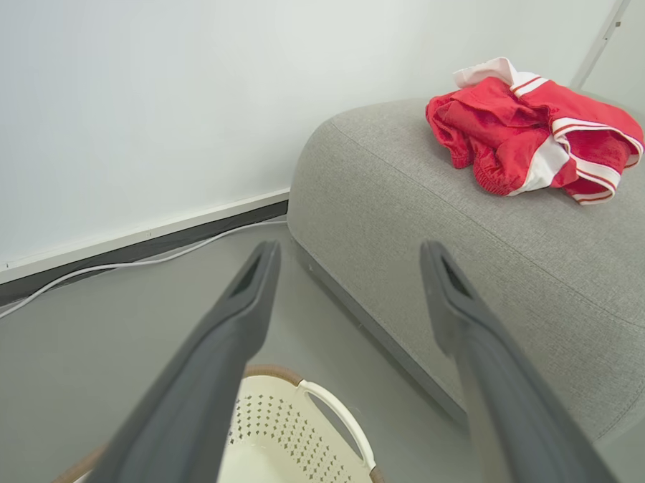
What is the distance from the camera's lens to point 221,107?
543 mm

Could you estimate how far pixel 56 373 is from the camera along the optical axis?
44.1 cm

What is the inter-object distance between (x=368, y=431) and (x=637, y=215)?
1.379 feet

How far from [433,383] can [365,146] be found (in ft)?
1.029

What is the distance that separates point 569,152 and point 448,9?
536 millimetres

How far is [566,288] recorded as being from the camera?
0.312 meters

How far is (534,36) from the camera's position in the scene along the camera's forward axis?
987mm

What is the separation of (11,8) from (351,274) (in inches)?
18.50

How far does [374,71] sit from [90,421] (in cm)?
72.5

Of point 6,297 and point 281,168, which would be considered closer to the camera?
point 6,297

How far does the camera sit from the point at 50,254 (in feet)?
1.651

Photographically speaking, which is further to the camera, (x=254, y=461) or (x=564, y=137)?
(x=254, y=461)

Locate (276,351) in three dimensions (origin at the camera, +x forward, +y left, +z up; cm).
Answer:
(52.6, 6.8, -16.4)

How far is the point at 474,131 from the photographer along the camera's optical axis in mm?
375

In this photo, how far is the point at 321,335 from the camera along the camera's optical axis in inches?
22.02

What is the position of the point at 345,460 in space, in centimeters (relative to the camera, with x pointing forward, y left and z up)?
(34.2, -2.3, -21.4)

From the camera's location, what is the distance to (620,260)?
32.0 centimetres

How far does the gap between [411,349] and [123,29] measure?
1.700 ft

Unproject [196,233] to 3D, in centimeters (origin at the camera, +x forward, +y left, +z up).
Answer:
(64.3, 22.8, 1.4)

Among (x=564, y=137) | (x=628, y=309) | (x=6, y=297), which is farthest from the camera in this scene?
(x=6, y=297)

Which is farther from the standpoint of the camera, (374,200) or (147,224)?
(147,224)

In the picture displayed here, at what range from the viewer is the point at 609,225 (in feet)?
1.160

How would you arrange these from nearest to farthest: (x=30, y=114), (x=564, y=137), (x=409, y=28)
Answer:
1. (x=564, y=137)
2. (x=30, y=114)
3. (x=409, y=28)
